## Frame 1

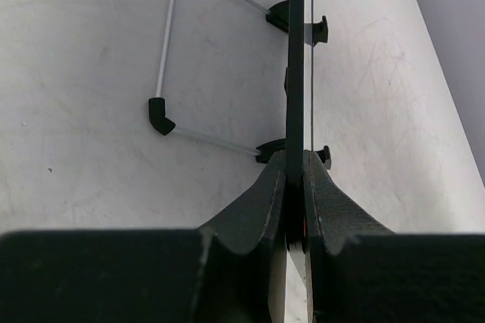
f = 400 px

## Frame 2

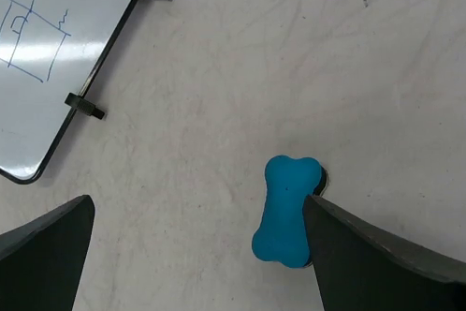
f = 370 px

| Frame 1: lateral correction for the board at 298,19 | 0.001 metres to the right. |
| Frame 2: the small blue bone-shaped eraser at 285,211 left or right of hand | Right. |
